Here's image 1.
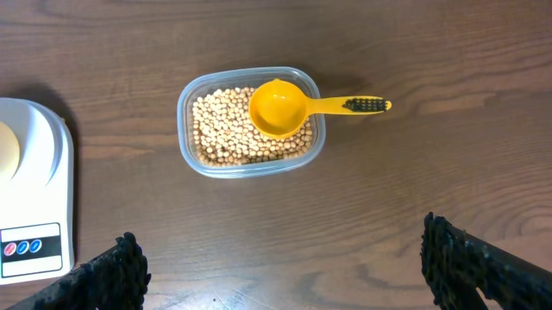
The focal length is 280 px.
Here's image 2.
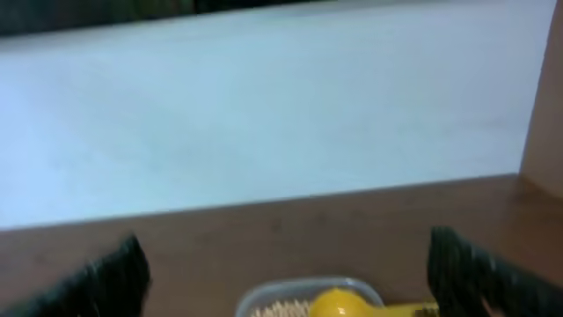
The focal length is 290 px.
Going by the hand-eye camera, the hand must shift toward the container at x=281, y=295 down.
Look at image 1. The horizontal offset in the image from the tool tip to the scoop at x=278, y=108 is 4 millimeters to the right.
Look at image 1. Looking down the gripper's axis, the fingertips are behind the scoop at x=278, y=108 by 242 millimeters.
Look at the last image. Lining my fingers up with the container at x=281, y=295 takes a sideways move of 3 millimeters to the right.
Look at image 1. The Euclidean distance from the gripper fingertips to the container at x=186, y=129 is 241 millimeters.
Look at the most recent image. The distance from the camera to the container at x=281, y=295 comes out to 333 millimeters.
